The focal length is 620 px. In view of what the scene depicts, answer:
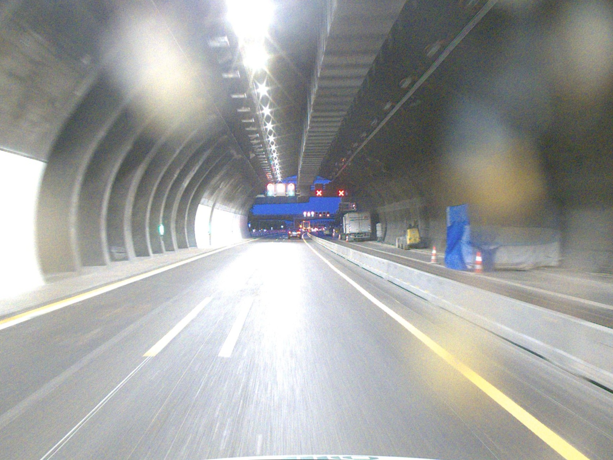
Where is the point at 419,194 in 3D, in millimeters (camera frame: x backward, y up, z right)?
(-46536, 2543, 8492)

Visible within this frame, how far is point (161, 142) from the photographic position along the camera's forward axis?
25024 mm

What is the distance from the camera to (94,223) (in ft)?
70.1

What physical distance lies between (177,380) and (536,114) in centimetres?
1910

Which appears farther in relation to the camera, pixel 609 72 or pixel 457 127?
pixel 457 127

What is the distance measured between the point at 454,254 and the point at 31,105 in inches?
654

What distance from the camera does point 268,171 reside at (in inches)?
2452

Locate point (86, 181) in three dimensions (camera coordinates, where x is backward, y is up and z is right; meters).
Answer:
(-21.33, 1.59, -7.64)

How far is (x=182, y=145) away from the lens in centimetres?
2834

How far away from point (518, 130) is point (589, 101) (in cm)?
556

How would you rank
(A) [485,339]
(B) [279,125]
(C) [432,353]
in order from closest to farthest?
(C) [432,353]
(A) [485,339]
(B) [279,125]

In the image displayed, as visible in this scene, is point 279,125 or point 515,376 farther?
point 279,125

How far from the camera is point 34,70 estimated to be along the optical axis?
1263 centimetres

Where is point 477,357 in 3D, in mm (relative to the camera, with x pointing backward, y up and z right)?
(-7484, -1461, 2053)

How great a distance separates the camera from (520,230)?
2277 centimetres

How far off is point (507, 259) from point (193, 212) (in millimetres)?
25652

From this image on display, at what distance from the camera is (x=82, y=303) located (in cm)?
1223

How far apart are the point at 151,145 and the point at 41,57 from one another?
39.6ft

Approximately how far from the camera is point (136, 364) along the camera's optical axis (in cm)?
687

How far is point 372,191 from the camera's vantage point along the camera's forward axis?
65.3m

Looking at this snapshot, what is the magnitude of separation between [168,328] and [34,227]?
7.99 meters

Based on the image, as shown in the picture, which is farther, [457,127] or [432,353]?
[457,127]

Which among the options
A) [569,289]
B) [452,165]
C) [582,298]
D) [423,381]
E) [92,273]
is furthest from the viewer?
[452,165]
